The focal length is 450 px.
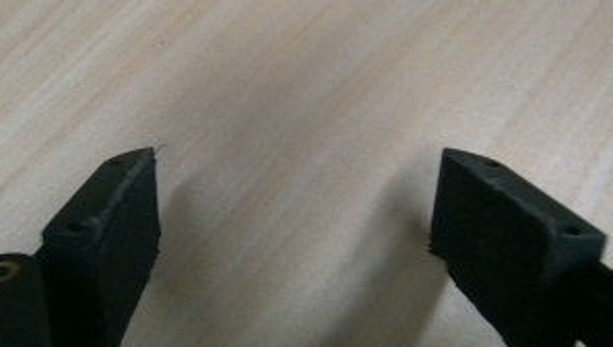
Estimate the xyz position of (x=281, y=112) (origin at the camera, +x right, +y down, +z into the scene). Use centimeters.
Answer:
(-0.7, -1.7, 12.0)

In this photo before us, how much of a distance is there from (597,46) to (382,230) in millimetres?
84

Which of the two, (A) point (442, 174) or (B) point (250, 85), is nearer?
(A) point (442, 174)

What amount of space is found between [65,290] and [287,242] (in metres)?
0.057

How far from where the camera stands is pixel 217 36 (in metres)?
0.125

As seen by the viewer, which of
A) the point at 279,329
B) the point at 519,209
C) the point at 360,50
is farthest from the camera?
the point at 360,50

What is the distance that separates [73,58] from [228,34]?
45mm

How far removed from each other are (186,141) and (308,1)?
0.056m

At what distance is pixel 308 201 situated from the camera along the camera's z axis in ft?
0.375

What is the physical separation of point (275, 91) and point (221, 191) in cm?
3.1

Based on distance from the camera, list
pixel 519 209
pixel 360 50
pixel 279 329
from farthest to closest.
pixel 360 50, pixel 279 329, pixel 519 209

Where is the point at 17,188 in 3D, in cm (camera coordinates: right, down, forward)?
(-7.5, 0.4, 10.8)

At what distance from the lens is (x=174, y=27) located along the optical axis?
125 millimetres

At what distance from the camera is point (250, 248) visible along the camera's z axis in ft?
0.360

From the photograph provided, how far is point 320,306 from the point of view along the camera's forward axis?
4.24 inches

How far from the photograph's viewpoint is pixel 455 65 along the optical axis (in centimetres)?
12.9

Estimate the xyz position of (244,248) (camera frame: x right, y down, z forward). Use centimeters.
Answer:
(-1.5, 1.8, 10.9)

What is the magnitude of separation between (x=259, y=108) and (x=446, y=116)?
0.166 ft

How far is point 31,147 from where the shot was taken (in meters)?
0.111

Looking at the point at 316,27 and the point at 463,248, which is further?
the point at 316,27

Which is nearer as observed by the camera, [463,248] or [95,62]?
[463,248]

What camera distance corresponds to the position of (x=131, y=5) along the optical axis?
125 millimetres

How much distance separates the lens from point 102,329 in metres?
0.065
